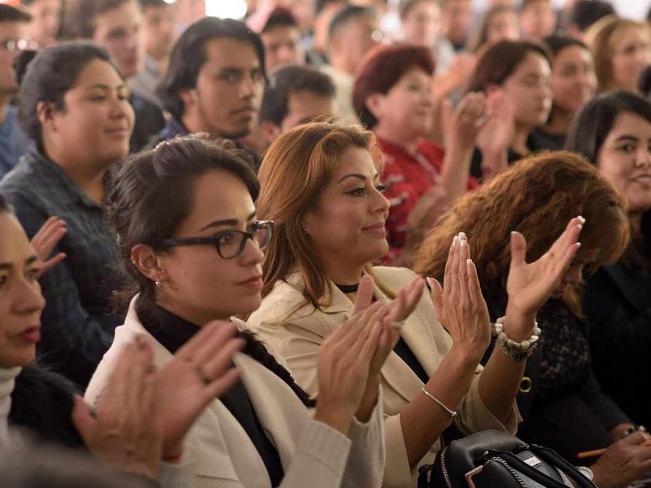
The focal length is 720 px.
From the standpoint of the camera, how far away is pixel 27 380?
127cm

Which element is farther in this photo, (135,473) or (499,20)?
(499,20)

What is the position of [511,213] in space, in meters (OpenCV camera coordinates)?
(0.56, -0.09, 2.19)

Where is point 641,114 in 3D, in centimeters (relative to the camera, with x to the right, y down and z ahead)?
(122, -50, 282)

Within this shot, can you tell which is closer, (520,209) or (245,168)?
(245,168)

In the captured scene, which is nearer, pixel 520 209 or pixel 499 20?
pixel 520 209

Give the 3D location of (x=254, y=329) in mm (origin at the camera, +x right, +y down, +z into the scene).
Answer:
(-162, 194, 1644)

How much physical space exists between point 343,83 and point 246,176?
322 centimetres

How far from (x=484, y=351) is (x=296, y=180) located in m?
0.64

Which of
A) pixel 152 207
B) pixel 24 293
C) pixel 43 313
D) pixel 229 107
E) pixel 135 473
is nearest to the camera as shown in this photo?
pixel 135 473

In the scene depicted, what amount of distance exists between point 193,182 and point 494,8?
4.97 metres

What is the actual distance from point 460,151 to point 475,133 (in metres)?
0.11

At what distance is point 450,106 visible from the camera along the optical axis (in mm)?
3595

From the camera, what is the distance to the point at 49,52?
2.43 m

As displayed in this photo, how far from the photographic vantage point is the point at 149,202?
1408mm

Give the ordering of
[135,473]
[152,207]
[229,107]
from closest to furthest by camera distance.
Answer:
[135,473], [152,207], [229,107]

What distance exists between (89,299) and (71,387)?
2.94 feet

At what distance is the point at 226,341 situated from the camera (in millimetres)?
1123

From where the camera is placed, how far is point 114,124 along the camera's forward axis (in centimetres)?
244

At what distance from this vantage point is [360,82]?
11.3 ft

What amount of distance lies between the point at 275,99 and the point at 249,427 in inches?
82.6

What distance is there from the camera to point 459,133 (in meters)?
3.13

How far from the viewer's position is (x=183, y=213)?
4.57 ft
